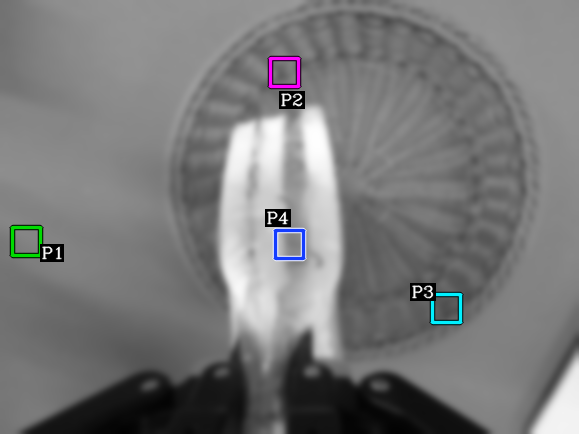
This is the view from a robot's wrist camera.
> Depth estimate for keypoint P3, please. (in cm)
33.3 cm
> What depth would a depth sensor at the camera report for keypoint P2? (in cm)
33.5 cm
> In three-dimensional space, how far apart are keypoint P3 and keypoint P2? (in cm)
24.0 cm
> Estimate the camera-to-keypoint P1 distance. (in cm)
41.2 cm
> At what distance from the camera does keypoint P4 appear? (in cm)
15.6 cm
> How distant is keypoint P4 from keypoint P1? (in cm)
36.5 cm
